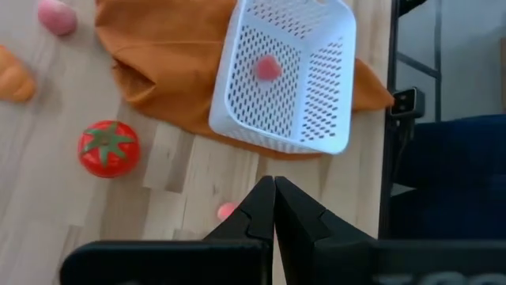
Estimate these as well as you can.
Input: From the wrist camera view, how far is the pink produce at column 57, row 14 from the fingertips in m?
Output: Around 0.283m.
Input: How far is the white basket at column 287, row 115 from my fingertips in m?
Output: Around 0.259m.
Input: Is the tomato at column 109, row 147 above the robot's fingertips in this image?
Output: Yes.
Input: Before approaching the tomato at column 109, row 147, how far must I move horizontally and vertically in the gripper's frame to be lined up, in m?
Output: 0.141m left, then 0.025m down.
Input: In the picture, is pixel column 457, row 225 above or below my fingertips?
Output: Below.
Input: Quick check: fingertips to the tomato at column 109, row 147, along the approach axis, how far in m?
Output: Around 0.118m.
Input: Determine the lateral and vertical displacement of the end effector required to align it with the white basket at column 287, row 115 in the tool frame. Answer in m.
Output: 0.035m right, then 0.028m down.
